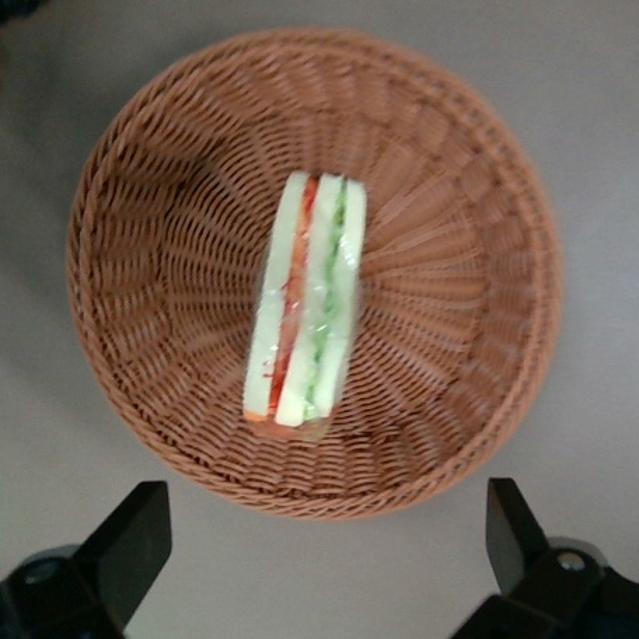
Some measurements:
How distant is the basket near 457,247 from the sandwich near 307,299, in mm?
110 millimeters
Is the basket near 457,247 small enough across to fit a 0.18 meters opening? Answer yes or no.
no
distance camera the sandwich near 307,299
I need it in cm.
28.5 centimeters
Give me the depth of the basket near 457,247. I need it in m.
0.345 meters
